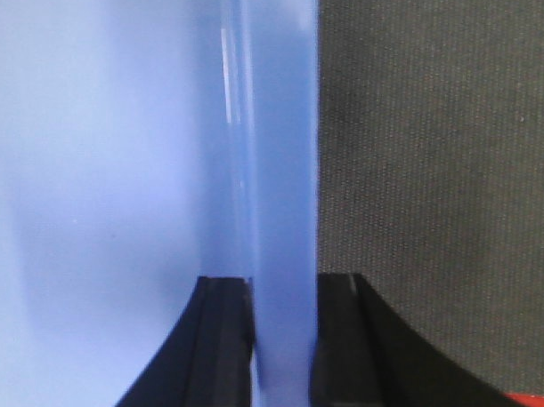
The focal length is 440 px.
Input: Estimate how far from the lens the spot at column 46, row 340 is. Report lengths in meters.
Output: Roughly 0.16 meters
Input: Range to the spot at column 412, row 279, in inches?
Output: Roughly 9 inches
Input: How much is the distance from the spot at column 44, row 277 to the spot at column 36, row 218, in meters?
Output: Roughly 0.02 meters
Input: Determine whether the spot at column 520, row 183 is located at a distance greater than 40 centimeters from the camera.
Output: No
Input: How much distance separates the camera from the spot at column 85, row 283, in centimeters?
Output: Roughly 15 centimeters
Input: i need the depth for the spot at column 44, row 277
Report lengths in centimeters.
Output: Roughly 15 centimeters
